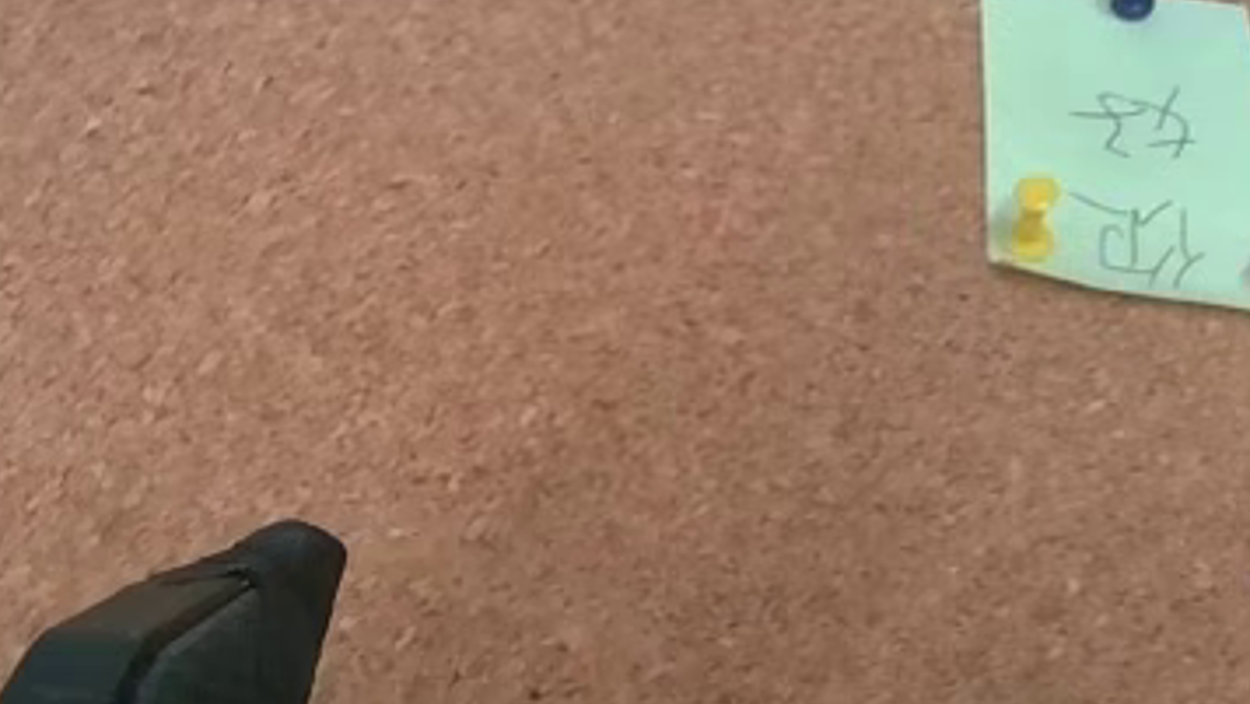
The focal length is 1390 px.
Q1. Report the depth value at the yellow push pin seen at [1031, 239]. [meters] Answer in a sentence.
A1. The range from the camera to the yellow push pin seen at [1031, 239] is 0.215 m.

